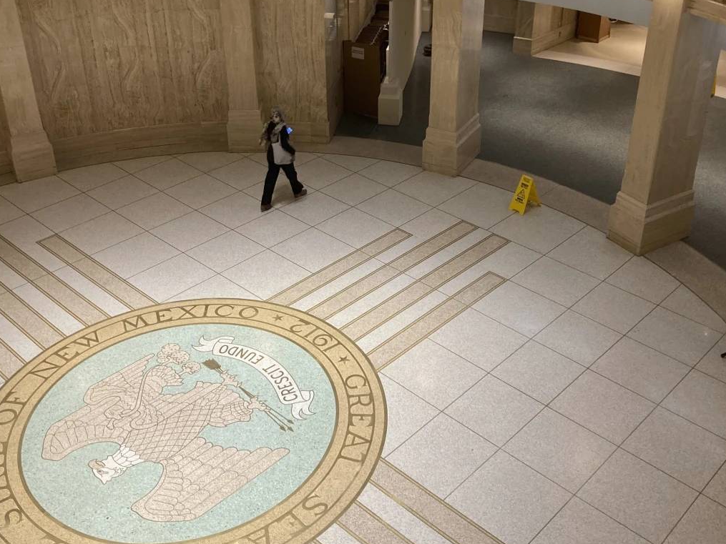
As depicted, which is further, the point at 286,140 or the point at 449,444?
the point at 286,140

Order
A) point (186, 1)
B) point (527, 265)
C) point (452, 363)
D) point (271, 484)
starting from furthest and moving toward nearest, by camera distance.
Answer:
point (186, 1)
point (527, 265)
point (452, 363)
point (271, 484)

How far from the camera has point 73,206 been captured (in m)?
9.90

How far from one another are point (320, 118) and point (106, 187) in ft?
9.77

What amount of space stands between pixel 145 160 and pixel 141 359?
4191 mm

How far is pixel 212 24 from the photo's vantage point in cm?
1055

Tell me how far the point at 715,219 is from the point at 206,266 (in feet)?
20.1

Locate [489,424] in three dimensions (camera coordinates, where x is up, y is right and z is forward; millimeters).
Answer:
(-1270, 1055, 6798)

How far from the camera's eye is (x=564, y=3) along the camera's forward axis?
9276 mm

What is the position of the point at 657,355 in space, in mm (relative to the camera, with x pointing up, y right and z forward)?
(-781, 2751, 7538)

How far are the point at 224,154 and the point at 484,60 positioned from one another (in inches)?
239

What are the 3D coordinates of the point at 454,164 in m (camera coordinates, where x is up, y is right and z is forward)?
(1.41, 1.19, 10.49)

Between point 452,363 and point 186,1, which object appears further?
point 186,1

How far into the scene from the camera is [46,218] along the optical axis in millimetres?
9665

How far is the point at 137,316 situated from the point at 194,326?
604 millimetres

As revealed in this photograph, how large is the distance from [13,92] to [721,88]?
1116 centimetres

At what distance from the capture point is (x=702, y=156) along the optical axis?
37.3ft

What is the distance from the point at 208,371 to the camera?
24.3 ft

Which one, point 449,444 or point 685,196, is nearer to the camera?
point 449,444

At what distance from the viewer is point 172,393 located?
717cm

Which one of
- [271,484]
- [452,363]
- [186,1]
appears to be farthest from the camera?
[186,1]

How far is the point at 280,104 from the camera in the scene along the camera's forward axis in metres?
11.1

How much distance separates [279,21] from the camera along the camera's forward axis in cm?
1054
